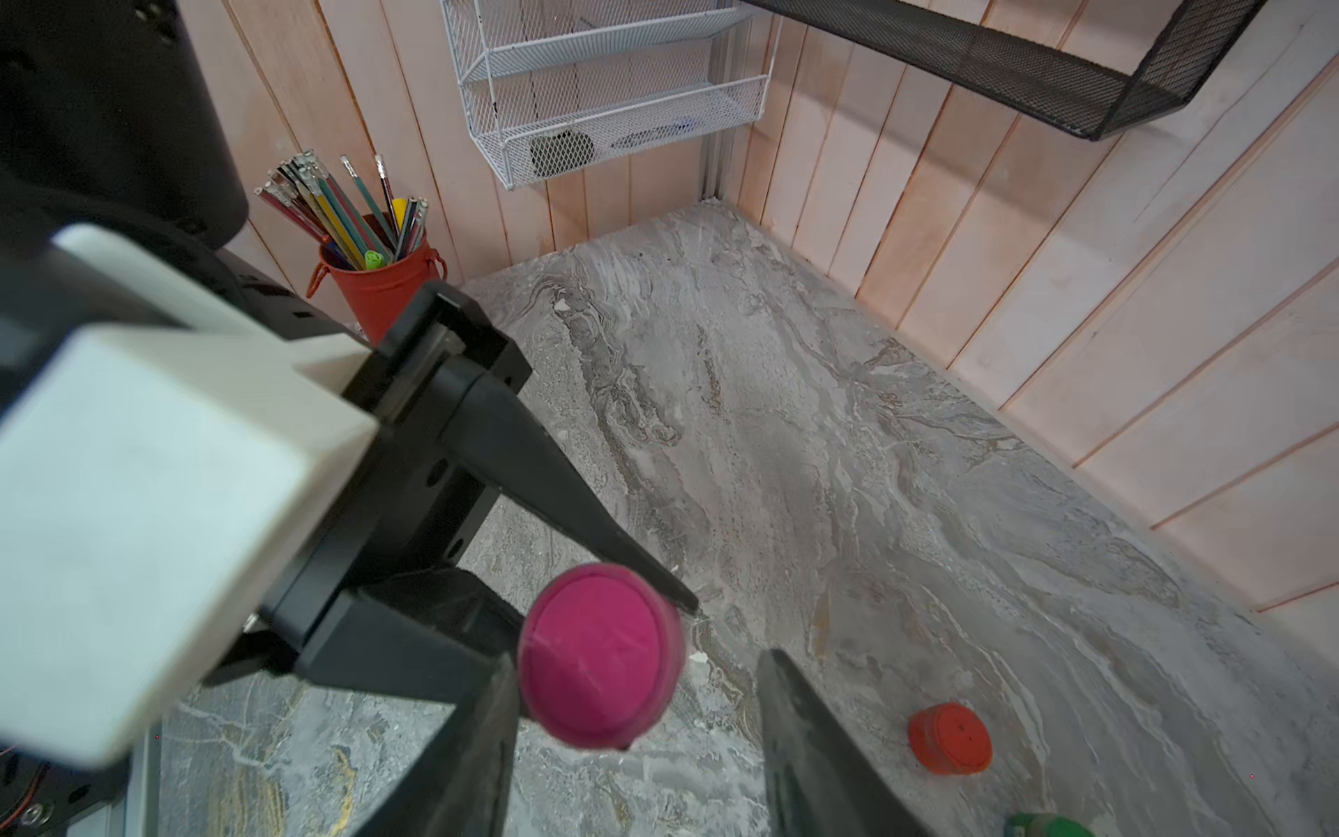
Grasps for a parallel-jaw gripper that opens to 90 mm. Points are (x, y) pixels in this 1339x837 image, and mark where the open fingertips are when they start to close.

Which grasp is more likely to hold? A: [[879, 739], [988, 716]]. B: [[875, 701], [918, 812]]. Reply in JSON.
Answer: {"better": "A", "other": "misses"}

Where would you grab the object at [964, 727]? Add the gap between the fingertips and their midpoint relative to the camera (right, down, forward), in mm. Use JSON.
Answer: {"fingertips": [[916, 691], [966, 798]], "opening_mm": 55, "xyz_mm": [191, 196, 299]}

